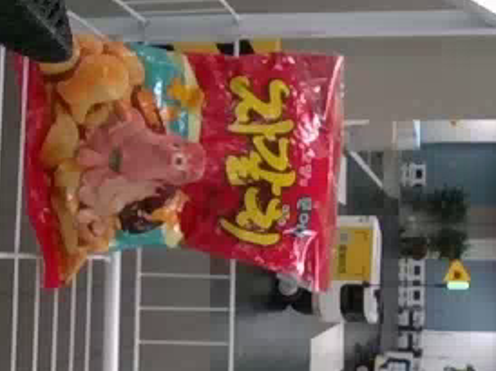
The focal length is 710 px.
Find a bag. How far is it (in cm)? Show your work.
Pixel: (156, 145)
Endpoints: (25, 161), (336, 163)
Apparent span = sqrt((336 - 25)^2 + (163 - 161)^2) = 311 px
Actual span ≈ 20.9 cm
Distance from the camera = focal length * actual span / apparent span = 710 * 20.9 / 311 = 47.7 cm
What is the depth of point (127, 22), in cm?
54.4
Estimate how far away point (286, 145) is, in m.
0.485
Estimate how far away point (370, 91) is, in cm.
192.0
